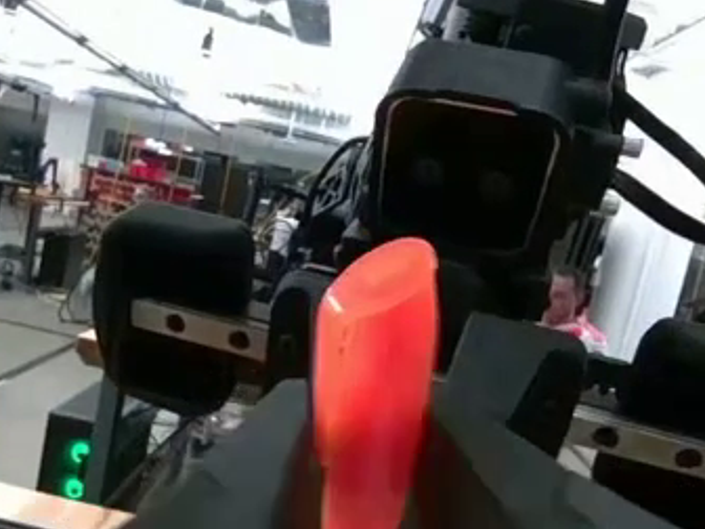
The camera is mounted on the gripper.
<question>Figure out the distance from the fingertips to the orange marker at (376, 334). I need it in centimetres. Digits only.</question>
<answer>2.9</answer>
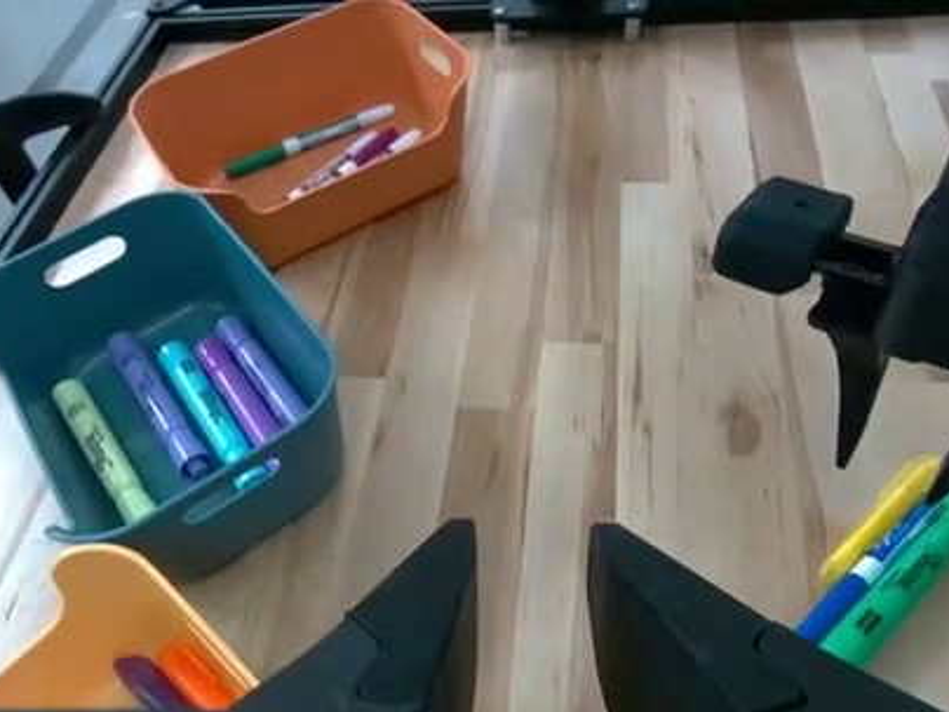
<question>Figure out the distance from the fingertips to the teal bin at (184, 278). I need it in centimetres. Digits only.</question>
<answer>42.0</answer>
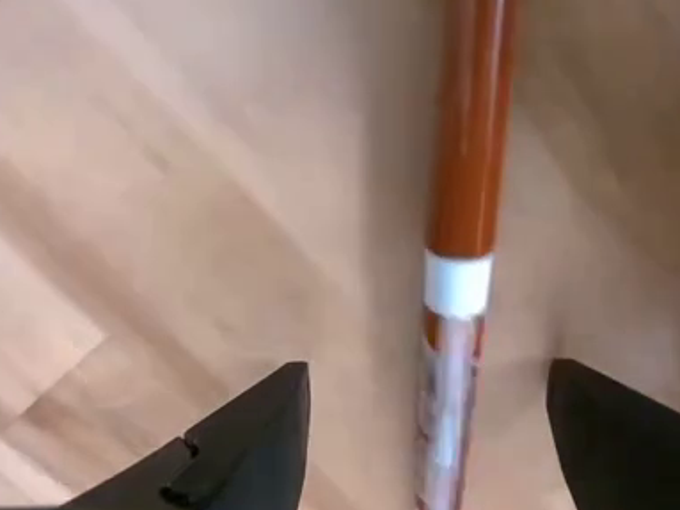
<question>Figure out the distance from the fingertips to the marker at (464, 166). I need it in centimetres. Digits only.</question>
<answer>4.2</answer>
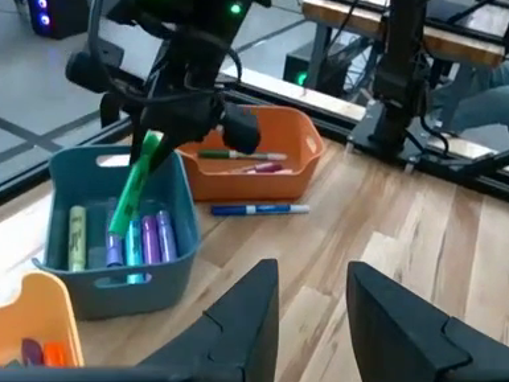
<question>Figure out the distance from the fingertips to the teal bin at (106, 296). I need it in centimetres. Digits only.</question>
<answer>32.3</answer>
